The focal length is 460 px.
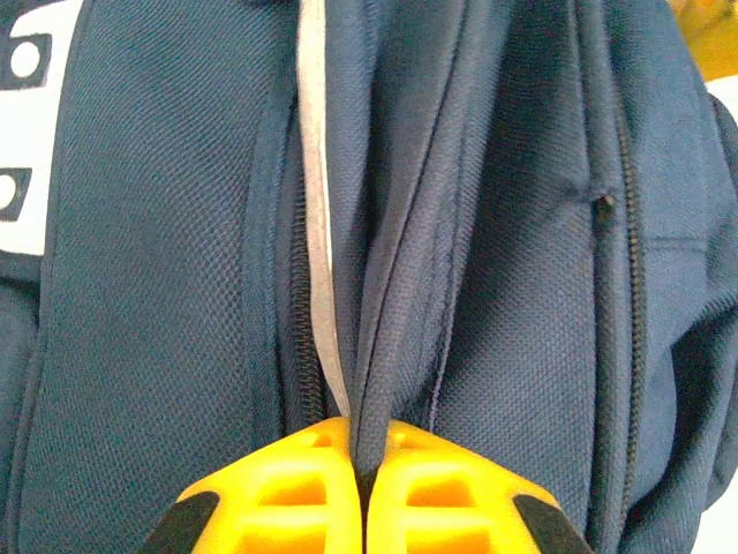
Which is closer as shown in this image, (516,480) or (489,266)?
(516,480)

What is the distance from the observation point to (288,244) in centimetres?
10.6

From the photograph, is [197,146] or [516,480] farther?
[197,146]

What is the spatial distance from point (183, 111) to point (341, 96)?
50mm

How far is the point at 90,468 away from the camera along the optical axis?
0.12m

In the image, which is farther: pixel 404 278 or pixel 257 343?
pixel 257 343

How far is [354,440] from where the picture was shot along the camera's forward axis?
0.258 ft

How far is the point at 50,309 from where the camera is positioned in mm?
127

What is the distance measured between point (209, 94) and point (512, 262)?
9.0 cm

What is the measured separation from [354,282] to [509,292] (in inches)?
1.26

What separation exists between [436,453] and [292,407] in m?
0.04

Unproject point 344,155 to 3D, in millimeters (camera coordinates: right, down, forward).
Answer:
(-4, -26, 95)

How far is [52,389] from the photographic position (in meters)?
0.12

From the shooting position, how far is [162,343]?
0.372 ft

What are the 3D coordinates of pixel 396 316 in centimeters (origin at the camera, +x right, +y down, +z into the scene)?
(0.6, 0.6, 7.7)

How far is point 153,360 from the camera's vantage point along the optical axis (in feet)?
0.37

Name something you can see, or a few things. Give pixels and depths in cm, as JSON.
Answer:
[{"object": "backpack", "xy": [173, 289], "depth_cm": 11.3}]

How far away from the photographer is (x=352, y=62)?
3.84 inches
